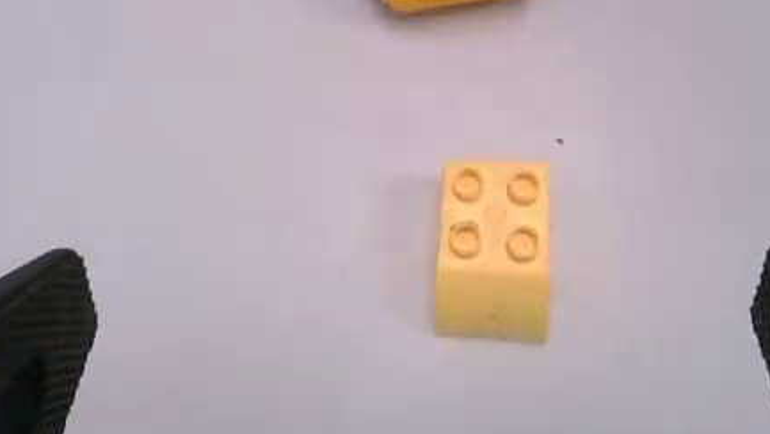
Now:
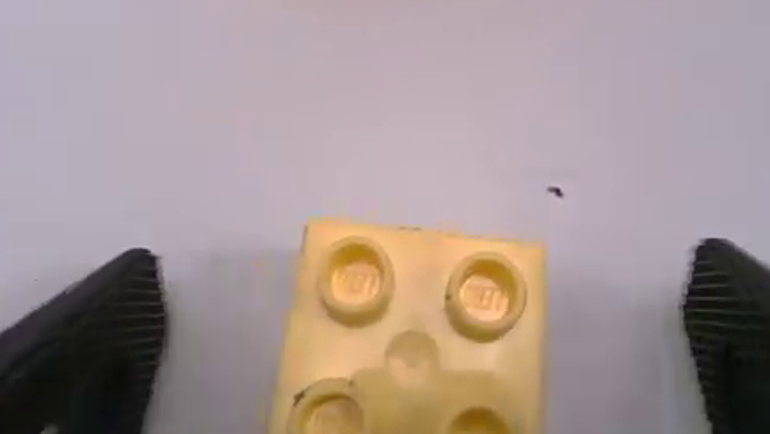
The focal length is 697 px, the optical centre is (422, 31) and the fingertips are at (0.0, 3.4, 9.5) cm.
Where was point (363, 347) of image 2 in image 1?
[474, 209]
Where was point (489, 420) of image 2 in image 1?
[528, 234]
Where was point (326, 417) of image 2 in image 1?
[463, 236]
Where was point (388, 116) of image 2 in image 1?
[472, 108]
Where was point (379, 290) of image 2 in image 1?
[478, 187]
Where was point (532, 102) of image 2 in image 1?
[546, 96]
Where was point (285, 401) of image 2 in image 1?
[446, 230]
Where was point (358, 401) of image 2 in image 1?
[475, 229]
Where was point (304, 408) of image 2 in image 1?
[454, 232]
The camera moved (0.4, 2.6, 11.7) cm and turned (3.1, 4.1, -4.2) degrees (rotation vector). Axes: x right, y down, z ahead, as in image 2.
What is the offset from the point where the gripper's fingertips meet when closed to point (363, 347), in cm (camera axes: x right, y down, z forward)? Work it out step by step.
Same point in image 1: (474, 209)
Lens distortion: small
With the camera's turn undone = (474, 209) rotated by (-3.1, -4.1, 4.2) degrees = (410, 251)
Parallax in y = 251 - 347 = -96 px
Pixels from centre = 251 - 31 = 220 px
Depth = (focal length * move down - pixels from centre * move ahead) / parallax = (697 * 2.6 - 220 * 11.7) / (-96) = (1812.2 - 2574) / (-96) = -761.8 / (-96) = 7.9 cm
Right of the camera = (x - centre x) * depth / focal length = (363 - 422) * 7.9 / 697 = -0.7 cm
Down from the camera = (y - centre y) * depth / focal length = (347 - 31) * 7.9 / 697 = 3.6 cm
Offset = (right, down, depth) - fingertips = (-0.7, 3.6, 7.9) - (0.0, 3.4, 9.5) = (-0.7, 0.2, -1.6) cm
Would the fingertips close on that exact spot? yes
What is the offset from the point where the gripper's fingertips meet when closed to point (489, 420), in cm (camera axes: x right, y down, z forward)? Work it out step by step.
Same point in image 1: (528, 234)
Lens distortion: small
With the camera's turn undone = (528, 234) rotated by (-3.1, -4.1, 4.2) degrees = (462, 279)
Parallax in y = 279 - 420 = -141 px
Pixels from centre = 279 - 31 = 248 px
Depth = (focal length * move down - pixels from centre * move ahead) / parallax = (697 * 2.6 - 248 * 11.7) / (-141) = (1812.2 - 2901.6) / (-141) = -1089.4 / (-141) = 7.7 cm
Right of the camera = (x - centre x) * depth / focal length = (489 - 422) * 7.7 / 697 = 0.7 cm
Down from the camera = (y - centre y) * depth / focal length = (420 - 31) * 7.7 / 697 = 4.3 cm
Offset = (right, down, depth) - fingertips = (0.7, 4.3, 7.7) - (0.0, 3.4, 9.5) = (0.7, 0.9, -1.8) cm
Would the fingertips close on that exact spot? yes
